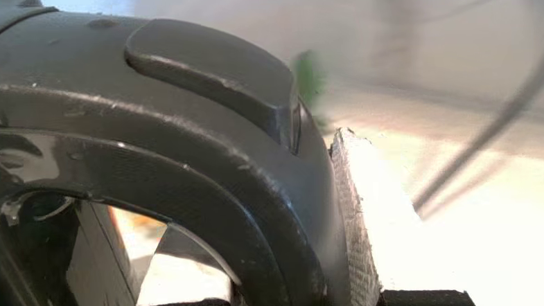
* **far object pixel [410, 138] vs pixel [502, 260]:** pixel [410, 138]
* **measured depth of pixel [463, 37]:** 0.40 m
* **pixel [423, 159] camera distance:** 0.46 m
